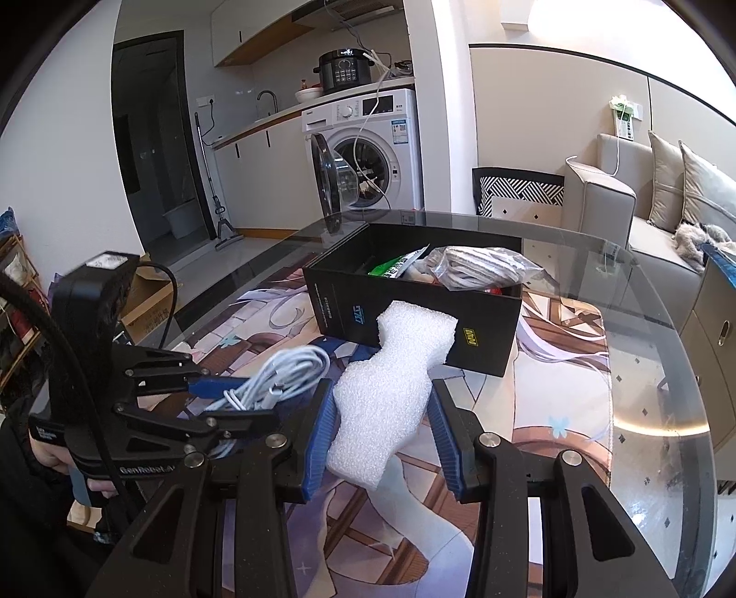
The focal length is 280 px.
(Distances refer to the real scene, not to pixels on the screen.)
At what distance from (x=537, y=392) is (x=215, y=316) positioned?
375 millimetres

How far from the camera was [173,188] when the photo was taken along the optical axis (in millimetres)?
2171

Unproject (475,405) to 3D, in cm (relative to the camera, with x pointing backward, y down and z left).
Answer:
(-19.0, 6.3, -6.8)

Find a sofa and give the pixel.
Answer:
(644, 207)

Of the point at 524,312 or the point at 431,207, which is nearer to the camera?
the point at 524,312

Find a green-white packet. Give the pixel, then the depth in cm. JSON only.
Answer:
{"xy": [391, 267], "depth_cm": 26.9}

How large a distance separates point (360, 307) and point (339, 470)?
0.493ft

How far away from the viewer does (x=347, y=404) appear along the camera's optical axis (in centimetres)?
10.8

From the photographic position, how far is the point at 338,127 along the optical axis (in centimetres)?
107.8

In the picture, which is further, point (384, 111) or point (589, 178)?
point (384, 111)

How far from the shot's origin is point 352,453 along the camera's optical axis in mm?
96

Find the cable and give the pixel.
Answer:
[284,373]

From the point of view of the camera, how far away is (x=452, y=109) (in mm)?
923

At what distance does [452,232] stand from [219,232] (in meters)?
2.374

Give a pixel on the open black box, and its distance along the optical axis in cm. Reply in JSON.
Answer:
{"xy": [330, 299], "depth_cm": 24.0}

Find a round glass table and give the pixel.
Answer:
(644,368)

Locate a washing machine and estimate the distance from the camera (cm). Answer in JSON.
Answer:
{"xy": [368, 152], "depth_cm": 110.9}

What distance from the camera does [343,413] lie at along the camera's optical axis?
107 mm

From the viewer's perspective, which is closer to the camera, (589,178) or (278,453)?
(278,453)

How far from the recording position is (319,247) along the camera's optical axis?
1.577ft

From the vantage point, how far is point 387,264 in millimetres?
286

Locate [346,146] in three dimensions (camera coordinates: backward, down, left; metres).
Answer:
(-1.134, -0.801, 0.164)

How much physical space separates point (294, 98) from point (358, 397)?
240.5cm
